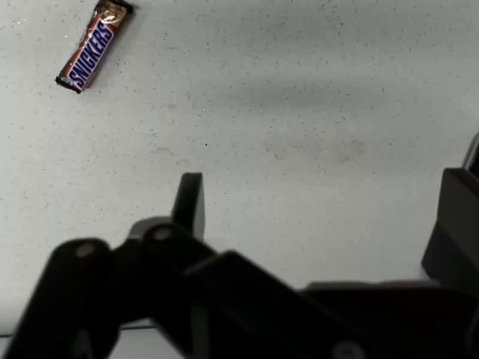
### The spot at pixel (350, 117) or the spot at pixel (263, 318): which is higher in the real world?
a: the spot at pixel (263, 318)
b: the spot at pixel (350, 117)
a

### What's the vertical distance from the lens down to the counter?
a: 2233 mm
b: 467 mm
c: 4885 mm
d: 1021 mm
b

